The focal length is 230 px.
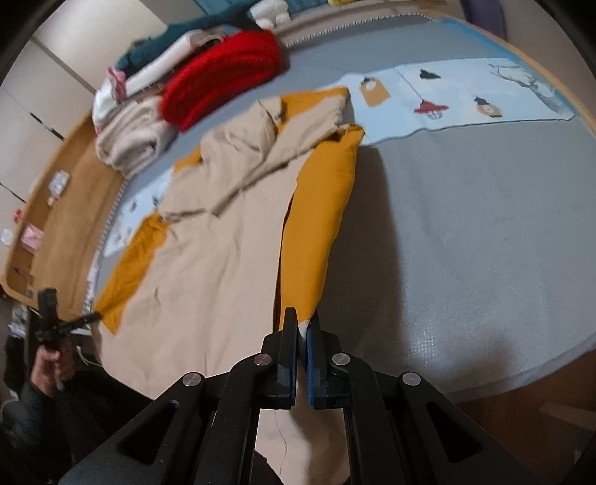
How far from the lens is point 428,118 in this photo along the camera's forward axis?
32.1cm

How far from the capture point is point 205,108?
80.4 cm

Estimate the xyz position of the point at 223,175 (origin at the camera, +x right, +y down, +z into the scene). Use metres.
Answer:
(-0.171, -0.180, 0.490)

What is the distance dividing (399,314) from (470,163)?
0.250 m

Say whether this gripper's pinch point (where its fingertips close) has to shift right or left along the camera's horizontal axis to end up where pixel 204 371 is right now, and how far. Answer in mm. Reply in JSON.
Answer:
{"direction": "left", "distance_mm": 151}

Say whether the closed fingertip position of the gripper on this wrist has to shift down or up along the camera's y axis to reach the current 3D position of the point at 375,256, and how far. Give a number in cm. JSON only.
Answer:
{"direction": "up", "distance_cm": 3.2}

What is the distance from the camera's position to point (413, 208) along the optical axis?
0.914ft

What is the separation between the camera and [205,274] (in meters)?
0.394

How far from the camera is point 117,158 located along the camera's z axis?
0.948 m

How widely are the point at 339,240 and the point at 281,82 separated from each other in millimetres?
698

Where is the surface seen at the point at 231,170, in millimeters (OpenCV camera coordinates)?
(-149, -186, 481)

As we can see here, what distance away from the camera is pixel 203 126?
31.60 inches

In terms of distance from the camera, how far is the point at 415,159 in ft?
0.997

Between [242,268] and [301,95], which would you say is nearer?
[242,268]

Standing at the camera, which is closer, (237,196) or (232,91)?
(237,196)

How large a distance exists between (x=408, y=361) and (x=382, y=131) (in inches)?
14.52

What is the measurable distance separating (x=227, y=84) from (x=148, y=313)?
2.856 feet

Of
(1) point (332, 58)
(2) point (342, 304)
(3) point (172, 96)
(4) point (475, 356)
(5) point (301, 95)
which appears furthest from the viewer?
(3) point (172, 96)

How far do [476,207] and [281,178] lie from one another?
0.325m

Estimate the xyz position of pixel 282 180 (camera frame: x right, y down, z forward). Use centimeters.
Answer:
(-2.9, -13.0, 40.0)

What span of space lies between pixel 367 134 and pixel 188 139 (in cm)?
80.1

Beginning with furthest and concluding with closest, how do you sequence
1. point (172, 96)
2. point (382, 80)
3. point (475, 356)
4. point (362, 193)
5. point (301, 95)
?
point (172, 96)
point (301, 95)
point (382, 80)
point (362, 193)
point (475, 356)

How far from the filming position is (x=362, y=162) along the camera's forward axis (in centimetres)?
34.9

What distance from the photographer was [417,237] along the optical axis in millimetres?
262

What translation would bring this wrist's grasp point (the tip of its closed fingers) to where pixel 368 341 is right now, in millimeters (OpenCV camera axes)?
(80, 64, 112)

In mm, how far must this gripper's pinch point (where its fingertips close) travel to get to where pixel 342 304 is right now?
157

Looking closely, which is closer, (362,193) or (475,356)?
(475,356)
